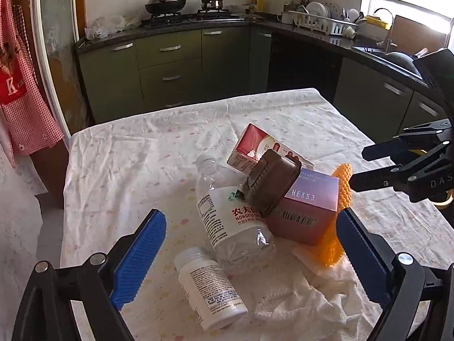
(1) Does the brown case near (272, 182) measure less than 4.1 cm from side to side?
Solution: No.
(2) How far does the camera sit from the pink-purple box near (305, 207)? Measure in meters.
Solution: 0.22 m.
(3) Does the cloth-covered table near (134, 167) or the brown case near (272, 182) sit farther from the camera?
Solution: The cloth-covered table.
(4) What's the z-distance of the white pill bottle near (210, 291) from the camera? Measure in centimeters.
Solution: 17 cm.
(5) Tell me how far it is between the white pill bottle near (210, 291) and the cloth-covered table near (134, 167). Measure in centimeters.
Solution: 26 cm.
